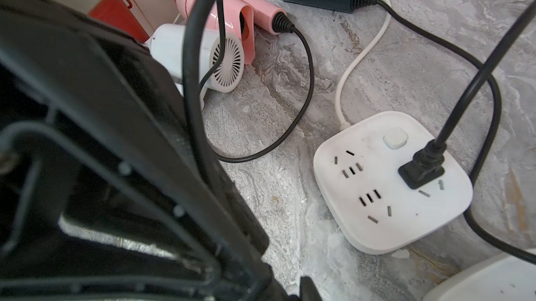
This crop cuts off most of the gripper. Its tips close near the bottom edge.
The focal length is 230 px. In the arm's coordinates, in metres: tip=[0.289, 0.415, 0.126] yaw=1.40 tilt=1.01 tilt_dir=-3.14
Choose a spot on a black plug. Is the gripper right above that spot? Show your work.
Black plug: pixel (420, 171)
Spot straight below the gripper: (306, 295)
Offset right in the picture ≈ 0.090 m
Offset up in the picture ≈ 0.070 m
Picture right, in the arm's axes = (cos(yaw), sin(yaw)) = (cos(1.40), sin(1.40)) = (0.170, 0.985)
Picture up, in the arm's axes = (-sin(yaw), cos(yaw)) = (-0.985, 0.170)
Move = offset right * picture right + offset up * picture up = 0.090 * (0.170, 0.985) + 0.070 * (-0.985, 0.170) = (-0.054, 0.101) m
New position = tip + move = (0.289, 0.415) + (-0.054, 0.101) = (0.235, 0.516) m
Distance to move = sqrt((-0.054)^2 + 0.101^2) = 0.115 m
Lined up (within 0.02 m)? 0.115 >= 0.02, so no
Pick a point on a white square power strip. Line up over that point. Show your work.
White square power strip: pixel (384, 215)
Spot straight below the gripper: (306, 295)
Offset right in the picture ≈ 0.065 m
Offset up in the picture ≈ 0.048 m
Picture right, in the arm's axes = (cos(yaw), sin(yaw)) = (cos(1.40), sin(1.40)) = (0.170, 0.985)
Picture up, in the arm's axes = (-sin(yaw), cos(yaw)) = (-0.985, 0.170)
Move = offset right * picture right + offset up * picture up = 0.065 * (0.170, 0.985) + 0.048 * (-0.985, 0.170) = (-0.036, 0.072) m
New position = tip + move = (0.289, 0.415) + (-0.036, 0.072) = (0.253, 0.487) m
Distance to move = sqrt((-0.036)^2 + 0.072^2) = 0.080 m
Lined up before moving (within 0.02 m)? 0.080 >= 0.02, so no
